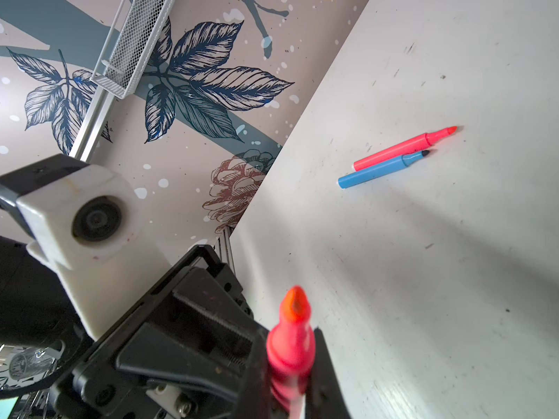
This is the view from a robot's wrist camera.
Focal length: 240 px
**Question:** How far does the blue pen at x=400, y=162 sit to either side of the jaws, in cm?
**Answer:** 12.7 cm to the right

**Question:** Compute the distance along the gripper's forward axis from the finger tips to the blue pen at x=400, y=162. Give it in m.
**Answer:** 0.191 m

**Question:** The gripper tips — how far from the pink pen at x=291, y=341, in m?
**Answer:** 0.030 m

